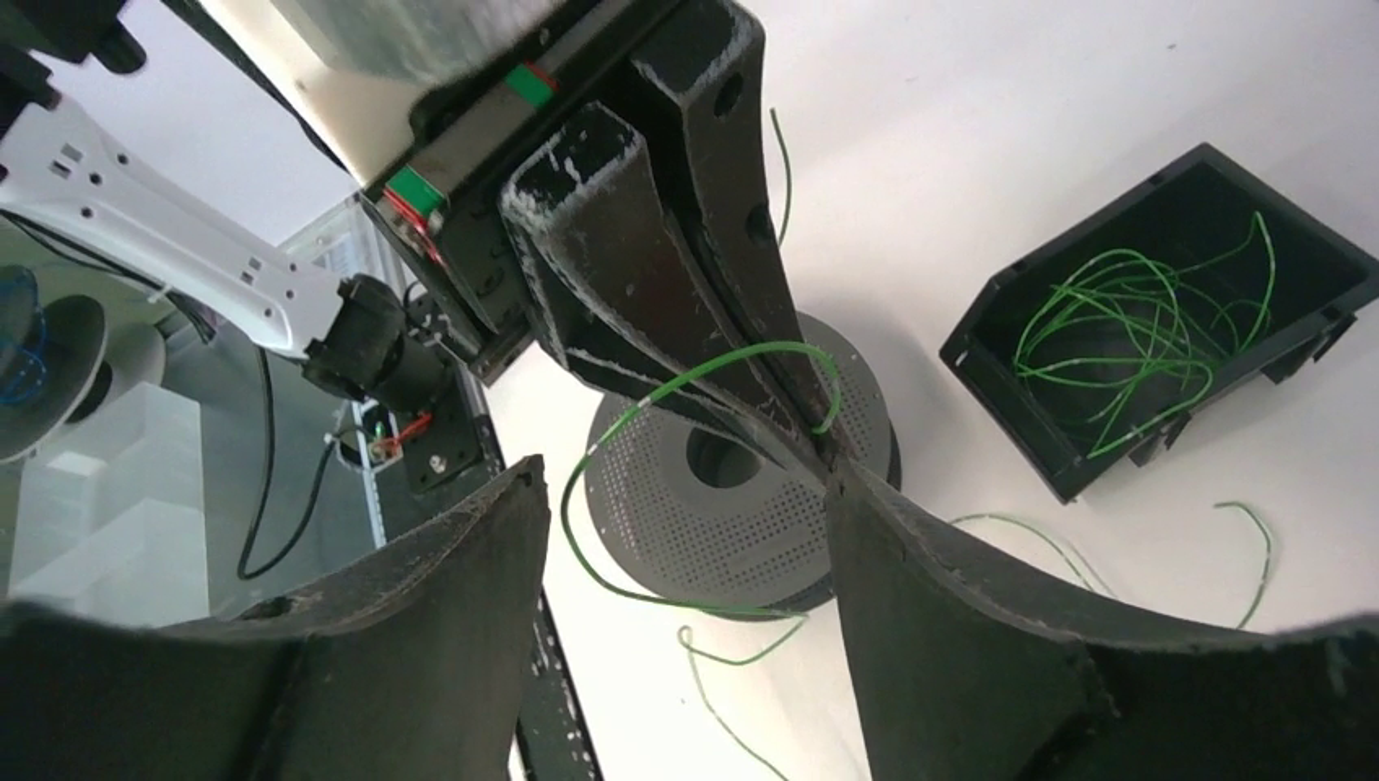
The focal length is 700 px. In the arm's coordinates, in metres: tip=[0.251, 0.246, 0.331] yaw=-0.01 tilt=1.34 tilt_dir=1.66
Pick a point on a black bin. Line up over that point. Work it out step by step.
Black bin: at (1046, 362)
Going straight down, the gripper lands at: (893, 623)
Gap right in the image ~ 0.112 m
Gap up in the image ~ 0.154 m
Image right, in the arm's axes = (cos(yaw), sin(yaw)) = (cos(-0.01), sin(-0.01)) = (1.000, -0.010)
Image up, in the arm's axes = (-sin(yaw), cos(yaw)) = (0.010, 1.000)
Move = gap right * image right + gap up * image up = 0.112 * (1.000, -0.010) + 0.154 * (0.010, 1.000) = (0.114, 0.153) m
Goal = tip + move = (0.251, 0.246) + (0.114, 0.153) = (0.365, 0.399) m
Length of the move = sqrt(0.114**2 + 0.153**2) = 0.191 m
Already lined up (within 0.02 m)? 0.191 >= 0.02, so no
